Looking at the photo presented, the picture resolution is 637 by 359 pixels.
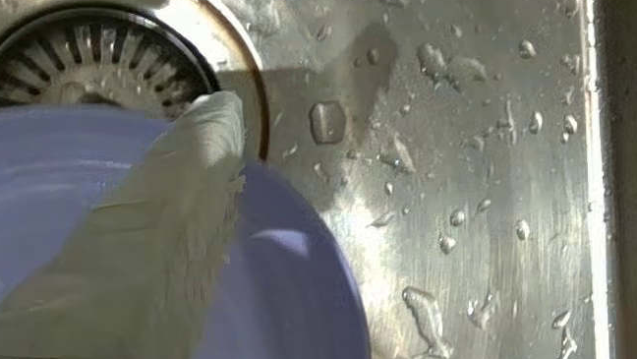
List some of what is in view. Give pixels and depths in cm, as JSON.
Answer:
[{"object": "drain strainer", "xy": [91, 64], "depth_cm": 24.1}, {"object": "plate", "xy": [299, 295], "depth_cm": 26.4}]

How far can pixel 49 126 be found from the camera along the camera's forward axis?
22.9cm

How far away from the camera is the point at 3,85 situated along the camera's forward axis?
0.232 meters

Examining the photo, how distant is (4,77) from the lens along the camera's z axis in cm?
23.3

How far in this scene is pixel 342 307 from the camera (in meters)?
0.266

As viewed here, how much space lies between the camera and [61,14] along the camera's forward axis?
0.239m

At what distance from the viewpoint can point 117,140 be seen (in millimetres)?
235

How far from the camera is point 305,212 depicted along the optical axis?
25.9 centimetres

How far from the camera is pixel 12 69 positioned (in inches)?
9.20
